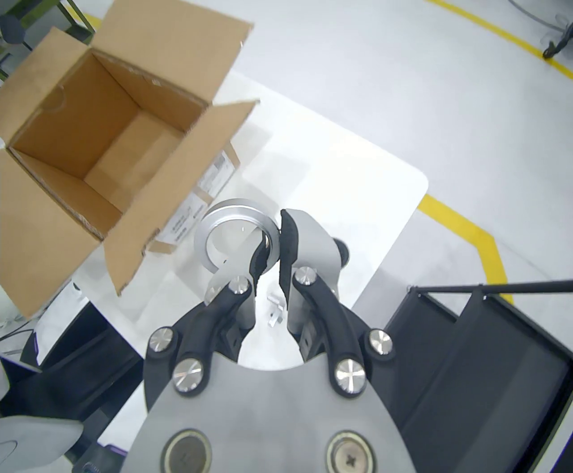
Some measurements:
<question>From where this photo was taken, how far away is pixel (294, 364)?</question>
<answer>0.357 metres</answer>
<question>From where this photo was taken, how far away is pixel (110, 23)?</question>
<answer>0.334 metres</answer>
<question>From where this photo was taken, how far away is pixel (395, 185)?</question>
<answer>0.398 metres</answer>
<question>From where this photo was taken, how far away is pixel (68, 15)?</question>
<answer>1.237 metres</answer>
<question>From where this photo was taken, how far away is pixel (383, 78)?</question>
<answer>1.170 metres</answer>
